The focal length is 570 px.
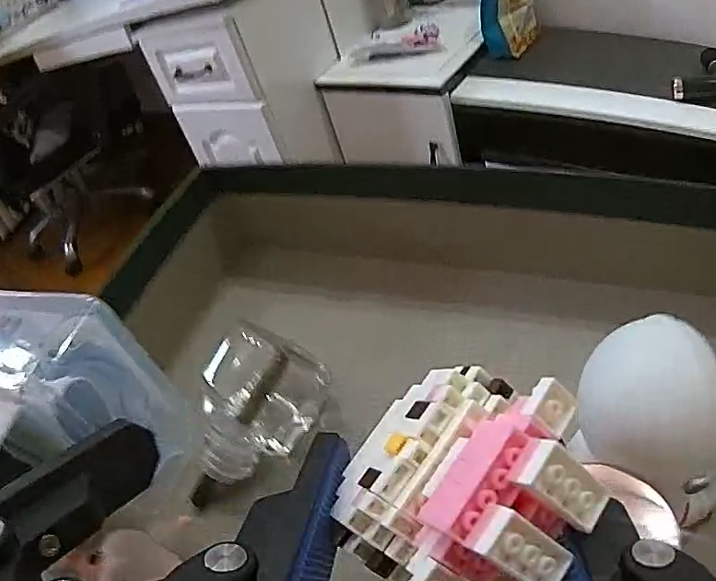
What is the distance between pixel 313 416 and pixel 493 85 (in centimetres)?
93.3

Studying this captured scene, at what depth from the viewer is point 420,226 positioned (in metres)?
0.241

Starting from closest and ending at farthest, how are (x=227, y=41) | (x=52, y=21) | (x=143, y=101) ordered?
(x=227, y=41) < (x=52, y=21) < (x=143, y=101)

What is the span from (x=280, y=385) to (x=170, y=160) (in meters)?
2.024

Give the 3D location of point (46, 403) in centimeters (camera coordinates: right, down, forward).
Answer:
(-7.1, 2.4, 11.2)

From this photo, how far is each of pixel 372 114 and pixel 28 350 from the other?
1.077m

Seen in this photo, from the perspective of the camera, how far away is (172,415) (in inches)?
5.57

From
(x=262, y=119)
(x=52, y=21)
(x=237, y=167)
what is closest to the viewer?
(x=237, y=167)

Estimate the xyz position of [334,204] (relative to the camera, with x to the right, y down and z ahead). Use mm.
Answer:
(-11, -38, 252)

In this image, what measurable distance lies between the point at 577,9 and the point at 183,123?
906 millimetres

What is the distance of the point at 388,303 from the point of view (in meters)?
0.248

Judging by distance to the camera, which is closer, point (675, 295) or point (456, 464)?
point (456, 464)

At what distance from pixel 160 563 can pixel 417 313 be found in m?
0.143

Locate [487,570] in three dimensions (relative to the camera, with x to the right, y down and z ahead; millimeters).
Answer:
(19, 42, 77)

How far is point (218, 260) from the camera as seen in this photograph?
290 millimetres

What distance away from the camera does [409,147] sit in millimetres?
1148

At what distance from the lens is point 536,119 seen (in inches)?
36.93

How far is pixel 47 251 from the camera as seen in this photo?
1.885 metres

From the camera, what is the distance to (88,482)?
10.7 cm

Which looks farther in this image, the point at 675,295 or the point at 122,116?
the point at 122,116

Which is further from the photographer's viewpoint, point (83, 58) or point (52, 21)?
point (52, 21)

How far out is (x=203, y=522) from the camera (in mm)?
198

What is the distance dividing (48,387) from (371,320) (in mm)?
151
